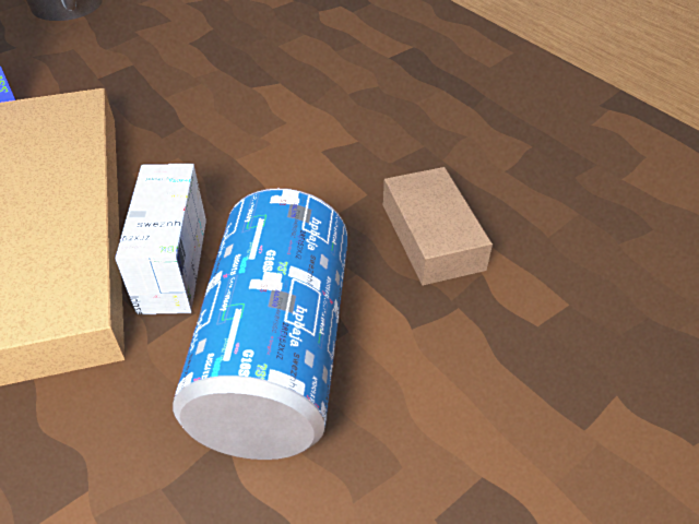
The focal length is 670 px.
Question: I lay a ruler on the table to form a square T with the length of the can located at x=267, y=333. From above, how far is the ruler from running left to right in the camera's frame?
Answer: 5 deg

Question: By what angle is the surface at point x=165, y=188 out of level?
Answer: 0 deg

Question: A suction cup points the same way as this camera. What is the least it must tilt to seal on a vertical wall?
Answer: 47 deg

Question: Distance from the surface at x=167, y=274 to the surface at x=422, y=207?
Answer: 150 millimeters

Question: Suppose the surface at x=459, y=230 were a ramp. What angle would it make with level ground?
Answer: 0 deg

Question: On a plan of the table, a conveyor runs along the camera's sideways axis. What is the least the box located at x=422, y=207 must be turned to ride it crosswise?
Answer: 17 deg

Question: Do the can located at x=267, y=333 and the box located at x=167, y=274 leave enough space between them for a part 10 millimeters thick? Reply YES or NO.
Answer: YES

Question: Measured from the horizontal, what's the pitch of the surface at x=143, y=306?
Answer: 90 deg

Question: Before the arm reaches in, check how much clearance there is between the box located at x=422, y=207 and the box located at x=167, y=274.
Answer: 113 millimeters

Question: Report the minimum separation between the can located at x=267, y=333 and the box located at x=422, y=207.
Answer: 40 millimeters

